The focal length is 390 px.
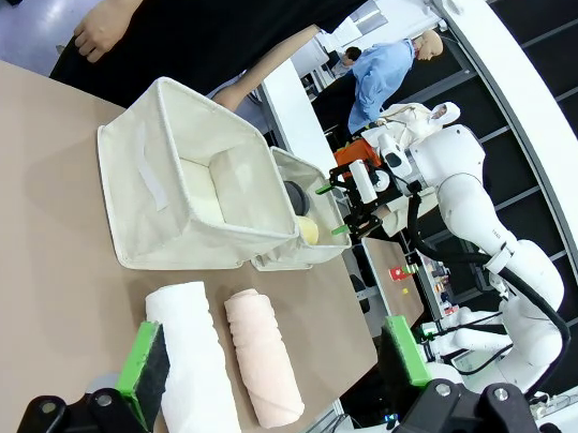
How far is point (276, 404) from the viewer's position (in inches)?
20.35

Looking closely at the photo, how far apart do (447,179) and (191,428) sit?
0.585 m

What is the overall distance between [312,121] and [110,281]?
1468 millimetres

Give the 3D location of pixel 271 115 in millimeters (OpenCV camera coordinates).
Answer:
(-58, -355, 1333)

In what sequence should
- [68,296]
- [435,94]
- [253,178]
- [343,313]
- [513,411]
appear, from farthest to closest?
1. [435,94]
2. [343,313]
3. [253,178]
4. [68,296]
5. [513,411]

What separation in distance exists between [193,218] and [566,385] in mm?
4249

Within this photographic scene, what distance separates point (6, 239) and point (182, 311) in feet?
0.695

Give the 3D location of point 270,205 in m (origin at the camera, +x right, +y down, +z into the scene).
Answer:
(-0.032, -0.020, 0.676)

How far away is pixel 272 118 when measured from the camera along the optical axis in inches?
52.37

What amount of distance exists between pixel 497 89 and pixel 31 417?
13.676ft

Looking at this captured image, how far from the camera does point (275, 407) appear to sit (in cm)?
51.6

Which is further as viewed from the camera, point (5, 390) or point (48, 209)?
point (48, 209)

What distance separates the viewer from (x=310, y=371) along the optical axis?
2.436 ft

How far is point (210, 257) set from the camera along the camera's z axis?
0.556 meters

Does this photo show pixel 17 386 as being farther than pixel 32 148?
No

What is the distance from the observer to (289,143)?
1.297 m

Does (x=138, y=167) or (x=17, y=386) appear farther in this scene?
(x=138, y=167)

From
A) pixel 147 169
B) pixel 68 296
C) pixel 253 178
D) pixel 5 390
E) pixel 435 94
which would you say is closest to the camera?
pixel 5 390

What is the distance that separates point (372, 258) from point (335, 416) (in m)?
1.085

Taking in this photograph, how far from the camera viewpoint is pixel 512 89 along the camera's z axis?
10.780 feet

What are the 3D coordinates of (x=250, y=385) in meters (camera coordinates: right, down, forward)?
(-0.055, 0.250, 0.537)

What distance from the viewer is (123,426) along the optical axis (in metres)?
0.081

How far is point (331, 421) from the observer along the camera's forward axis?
3.317 feet
